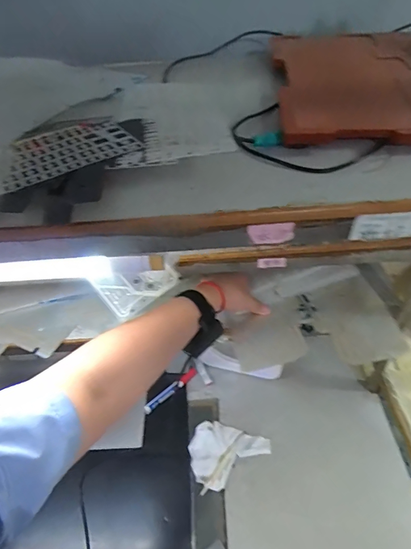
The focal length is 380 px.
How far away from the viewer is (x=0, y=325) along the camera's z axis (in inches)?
26.87

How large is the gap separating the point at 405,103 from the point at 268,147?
0.150 m

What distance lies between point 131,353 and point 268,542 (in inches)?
17.97

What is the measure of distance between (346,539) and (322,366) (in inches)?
12.42

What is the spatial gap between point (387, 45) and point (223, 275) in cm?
39.1

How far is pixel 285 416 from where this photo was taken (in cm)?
79.6

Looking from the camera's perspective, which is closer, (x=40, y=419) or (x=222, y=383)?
(x=40, y=419)

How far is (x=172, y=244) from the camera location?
30.4 centimetres

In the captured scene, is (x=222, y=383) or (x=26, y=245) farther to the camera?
(x=222, y=383)

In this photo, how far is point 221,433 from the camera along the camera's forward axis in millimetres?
755

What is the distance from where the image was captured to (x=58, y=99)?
18.39 inches

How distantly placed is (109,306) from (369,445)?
1.873 ft

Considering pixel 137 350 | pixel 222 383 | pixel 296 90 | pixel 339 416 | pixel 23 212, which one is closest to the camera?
pixel 23 212

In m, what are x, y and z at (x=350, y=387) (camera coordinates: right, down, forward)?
(0.309, 0.240, 0.808)

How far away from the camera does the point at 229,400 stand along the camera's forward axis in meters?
0.827

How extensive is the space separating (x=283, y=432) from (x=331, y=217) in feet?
2.000

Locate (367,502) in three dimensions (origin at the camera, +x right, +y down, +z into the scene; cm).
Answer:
(28.8, 40.6, 67.6)

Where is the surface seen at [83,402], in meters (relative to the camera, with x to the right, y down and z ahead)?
(-0.121, 0.126, 0.374)

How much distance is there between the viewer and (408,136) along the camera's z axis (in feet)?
1.087

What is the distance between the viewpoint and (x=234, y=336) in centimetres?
65.1

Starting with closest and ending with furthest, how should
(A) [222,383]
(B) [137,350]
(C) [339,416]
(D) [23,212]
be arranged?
(D) [23,212] → (B) [137,350] → (C) [339,416] → (A) [222,383]

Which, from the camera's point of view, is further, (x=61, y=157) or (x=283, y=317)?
(x=283, y=317)

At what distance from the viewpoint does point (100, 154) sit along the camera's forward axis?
0.316 meters
